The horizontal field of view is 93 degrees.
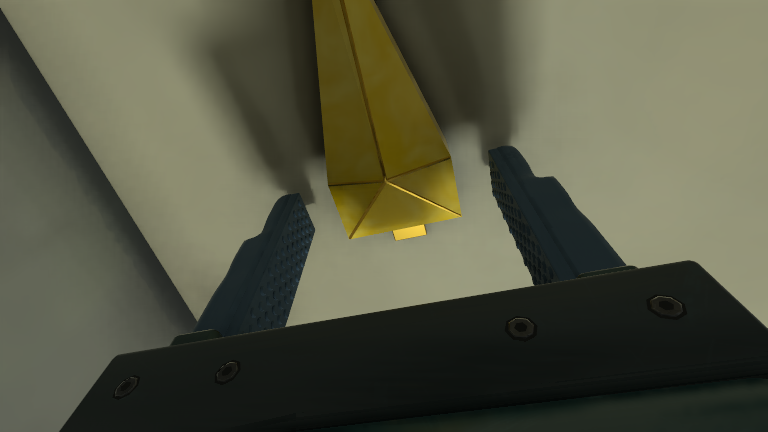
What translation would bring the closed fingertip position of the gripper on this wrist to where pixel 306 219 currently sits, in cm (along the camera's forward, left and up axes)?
(0.1, 3.7, -1.1)

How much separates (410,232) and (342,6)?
100 mm

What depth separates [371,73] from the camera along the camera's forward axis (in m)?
0.120

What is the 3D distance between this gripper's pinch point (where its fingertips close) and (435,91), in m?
0.043

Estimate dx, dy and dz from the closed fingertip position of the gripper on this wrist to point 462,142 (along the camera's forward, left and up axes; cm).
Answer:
(0.4, -2.9, 2.1)

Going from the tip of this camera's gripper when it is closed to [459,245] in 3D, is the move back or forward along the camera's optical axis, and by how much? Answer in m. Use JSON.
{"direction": "forward", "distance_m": 0.033}

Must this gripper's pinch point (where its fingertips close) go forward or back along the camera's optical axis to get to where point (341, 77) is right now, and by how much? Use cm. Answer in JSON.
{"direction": "back", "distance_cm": 3.1}

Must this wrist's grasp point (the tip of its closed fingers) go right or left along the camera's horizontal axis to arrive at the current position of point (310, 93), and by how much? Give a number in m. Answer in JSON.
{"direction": "left", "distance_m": 0.034}

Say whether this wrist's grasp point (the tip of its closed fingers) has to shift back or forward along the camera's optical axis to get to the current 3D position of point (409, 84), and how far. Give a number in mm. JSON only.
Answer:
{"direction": "back", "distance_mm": 26}

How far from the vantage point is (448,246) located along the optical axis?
0.610 ft

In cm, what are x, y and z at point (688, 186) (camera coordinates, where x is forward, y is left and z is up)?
(16.4, -13.6, 1.3)

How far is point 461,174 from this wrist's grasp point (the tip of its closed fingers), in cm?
3.3

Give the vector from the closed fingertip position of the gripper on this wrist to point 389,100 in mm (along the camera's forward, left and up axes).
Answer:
(-27, 3, 29)

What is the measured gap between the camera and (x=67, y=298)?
158 mm

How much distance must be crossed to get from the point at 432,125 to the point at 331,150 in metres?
0.039

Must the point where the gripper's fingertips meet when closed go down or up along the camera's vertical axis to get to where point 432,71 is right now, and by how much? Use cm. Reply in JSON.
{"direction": "up", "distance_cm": 4.6}

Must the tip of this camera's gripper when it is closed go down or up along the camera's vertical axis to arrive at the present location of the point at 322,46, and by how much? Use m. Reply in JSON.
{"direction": "up", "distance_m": 0.045}

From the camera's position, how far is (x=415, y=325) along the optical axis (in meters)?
0.063

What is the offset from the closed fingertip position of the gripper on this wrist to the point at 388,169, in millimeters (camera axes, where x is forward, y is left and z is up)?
(-20, 3, 7)
